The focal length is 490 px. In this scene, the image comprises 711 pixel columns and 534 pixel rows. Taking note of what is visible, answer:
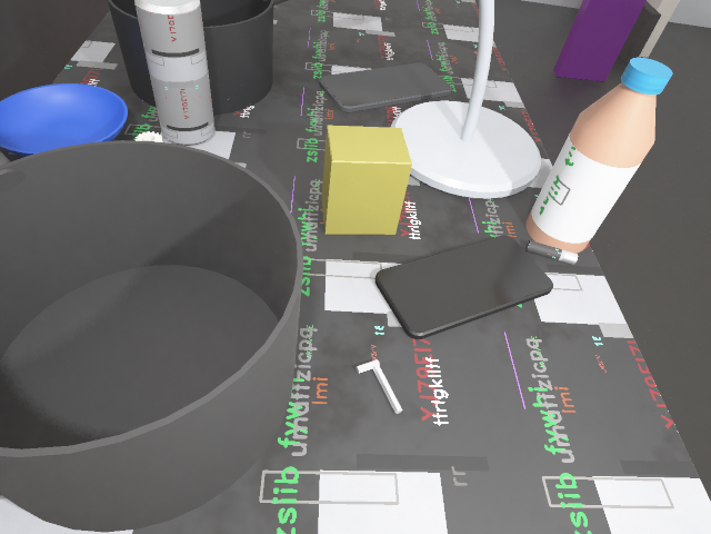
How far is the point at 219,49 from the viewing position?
1.613ft

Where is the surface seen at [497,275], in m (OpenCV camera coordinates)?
(0.120, 0.007, 0.415)

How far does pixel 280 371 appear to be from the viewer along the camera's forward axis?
0.258 m

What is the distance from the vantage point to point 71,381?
31.6 cm

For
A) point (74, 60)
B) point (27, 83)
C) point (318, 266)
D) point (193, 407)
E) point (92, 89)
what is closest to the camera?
point (193, 407)

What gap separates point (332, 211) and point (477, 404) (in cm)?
19.2

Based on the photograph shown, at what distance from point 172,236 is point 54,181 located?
3.35 inches

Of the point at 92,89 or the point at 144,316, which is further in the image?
the point at 92,89

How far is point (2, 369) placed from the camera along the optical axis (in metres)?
0.316

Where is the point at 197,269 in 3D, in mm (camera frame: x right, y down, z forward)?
(-125, 2, 388)

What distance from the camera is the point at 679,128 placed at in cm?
233.5

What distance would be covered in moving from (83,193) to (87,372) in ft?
0.384

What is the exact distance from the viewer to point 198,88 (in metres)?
0.460

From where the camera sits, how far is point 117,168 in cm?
31.8

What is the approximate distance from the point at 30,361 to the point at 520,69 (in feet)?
8.948

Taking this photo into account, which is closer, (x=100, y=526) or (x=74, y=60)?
(x=100, y=526)

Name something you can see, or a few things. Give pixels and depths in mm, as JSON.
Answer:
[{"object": "phone", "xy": [461, 285], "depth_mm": 403}, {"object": "hex key", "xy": [383, 383], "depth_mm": 339}, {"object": "bowl", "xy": [59, 118], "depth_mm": 500}, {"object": "bottle", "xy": [599, 159], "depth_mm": 381}]

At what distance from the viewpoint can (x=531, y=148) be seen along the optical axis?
535mm
